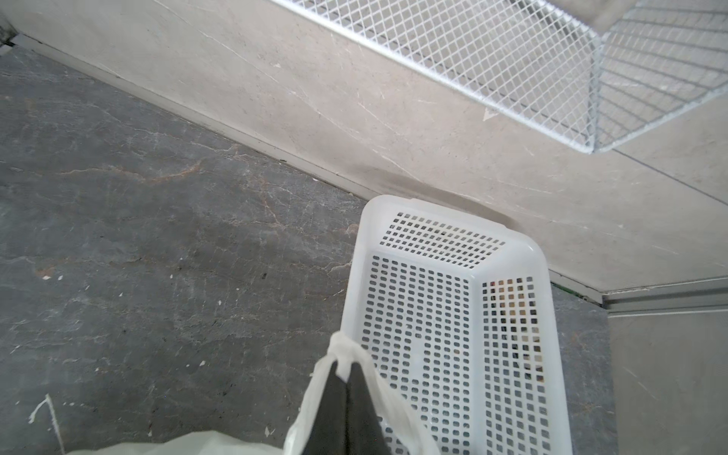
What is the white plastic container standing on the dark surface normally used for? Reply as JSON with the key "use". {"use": "holding and carrying items"}
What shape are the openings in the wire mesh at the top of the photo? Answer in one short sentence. The openings are small and diamond-shaped.
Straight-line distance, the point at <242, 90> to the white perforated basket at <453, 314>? 17.6 inches
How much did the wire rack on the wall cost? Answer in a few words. Can't tell from the photo.
